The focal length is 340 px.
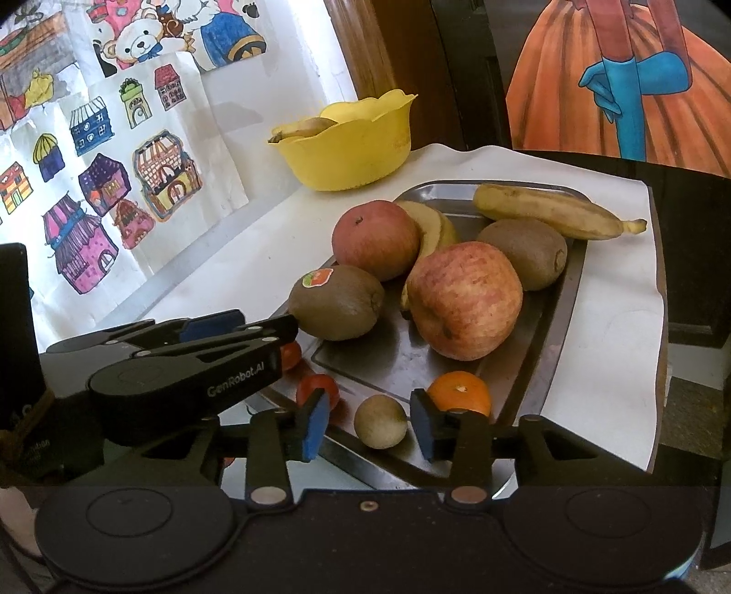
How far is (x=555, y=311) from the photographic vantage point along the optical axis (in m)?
0.182

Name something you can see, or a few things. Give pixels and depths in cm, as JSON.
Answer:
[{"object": "long banana", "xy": [555, 213], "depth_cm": 20.3}, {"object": "small orange", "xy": [459, 394], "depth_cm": 15.5}, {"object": "small brown round fruit", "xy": [380, 421], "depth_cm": 16.3}]

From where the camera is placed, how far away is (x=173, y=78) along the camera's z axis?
0.306 metres

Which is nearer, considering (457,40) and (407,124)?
(407,124)

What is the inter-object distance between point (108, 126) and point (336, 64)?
1.216ft

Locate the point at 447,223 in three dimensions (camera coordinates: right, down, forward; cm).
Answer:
(6.3, -7.3, 26.0)

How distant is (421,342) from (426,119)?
47.8cm

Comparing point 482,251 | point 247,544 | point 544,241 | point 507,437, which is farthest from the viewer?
point 544,241

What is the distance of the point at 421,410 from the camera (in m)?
0.113

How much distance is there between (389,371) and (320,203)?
30.6cm

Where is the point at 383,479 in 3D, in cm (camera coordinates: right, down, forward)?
(0.7, 7.8, 14.8)

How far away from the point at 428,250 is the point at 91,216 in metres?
0.369

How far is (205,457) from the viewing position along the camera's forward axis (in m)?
0.067

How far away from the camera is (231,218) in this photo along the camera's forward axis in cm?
44.6

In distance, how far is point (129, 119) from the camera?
284 millimetres

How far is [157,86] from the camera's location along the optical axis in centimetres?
29.5

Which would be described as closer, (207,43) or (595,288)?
(595,288)

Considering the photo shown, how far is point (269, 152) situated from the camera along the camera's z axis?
1.533ft
